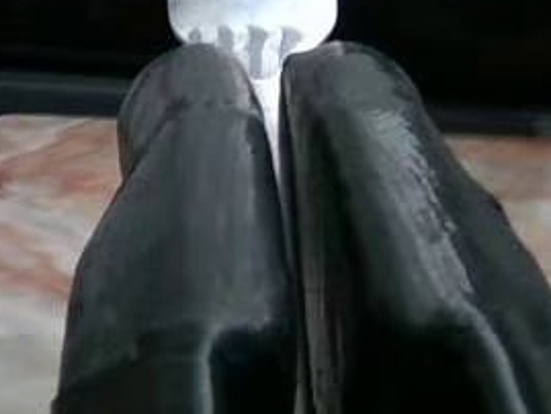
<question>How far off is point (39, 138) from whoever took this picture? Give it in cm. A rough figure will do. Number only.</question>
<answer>67</answer>
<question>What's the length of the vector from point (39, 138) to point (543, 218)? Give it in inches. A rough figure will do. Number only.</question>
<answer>16</answer>
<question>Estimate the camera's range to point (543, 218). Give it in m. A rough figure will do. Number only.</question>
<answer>0.68</answer>
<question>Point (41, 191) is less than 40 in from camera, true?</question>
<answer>yes</answer>
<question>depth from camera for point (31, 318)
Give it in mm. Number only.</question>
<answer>424</answer>
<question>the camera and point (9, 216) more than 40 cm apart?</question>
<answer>yes</answer>
